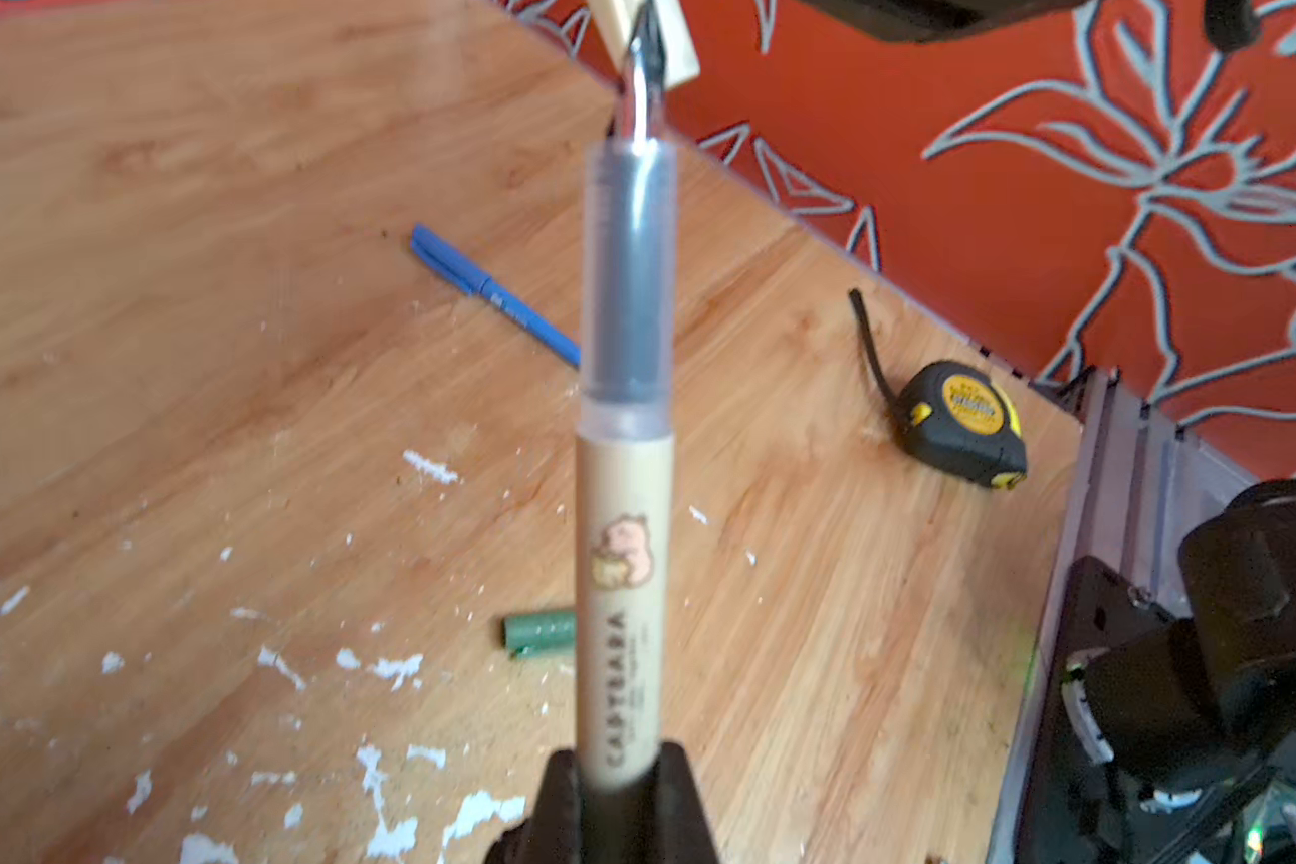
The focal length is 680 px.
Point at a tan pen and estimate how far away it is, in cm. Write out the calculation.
Position in the image: (625, 443)
Opposite edges: (578, 502), (670, 503)
Size in the image = √((670 - 578)² + (503 - 502)²) = 92 px
Real size ≈ 1.1 cm
Depth = focal length × real size / size in the image = 680 × 1.1 / 92 = 8.1 cm
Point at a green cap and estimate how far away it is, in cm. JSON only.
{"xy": [531, 632], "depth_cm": 28.4}
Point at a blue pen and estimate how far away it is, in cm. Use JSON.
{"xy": [444, 259], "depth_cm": 40.5}
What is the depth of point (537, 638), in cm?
28.4
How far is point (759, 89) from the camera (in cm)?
61.7
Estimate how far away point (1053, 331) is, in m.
0.571
